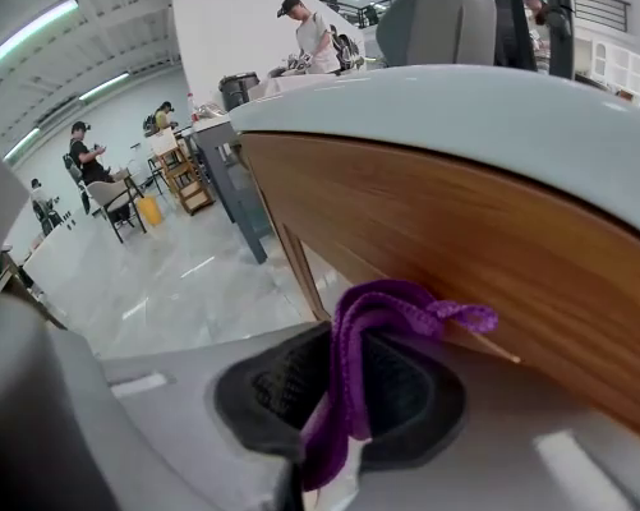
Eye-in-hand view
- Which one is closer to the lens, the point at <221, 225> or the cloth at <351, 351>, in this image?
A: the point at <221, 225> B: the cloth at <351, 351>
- B
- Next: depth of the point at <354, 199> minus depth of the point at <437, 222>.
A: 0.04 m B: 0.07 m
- A
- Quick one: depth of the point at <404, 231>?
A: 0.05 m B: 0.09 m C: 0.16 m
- B
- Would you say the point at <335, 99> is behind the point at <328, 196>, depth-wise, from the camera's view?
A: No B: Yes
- A
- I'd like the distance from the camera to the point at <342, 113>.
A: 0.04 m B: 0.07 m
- B
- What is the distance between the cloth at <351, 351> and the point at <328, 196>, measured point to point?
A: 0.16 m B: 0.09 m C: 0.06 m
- B
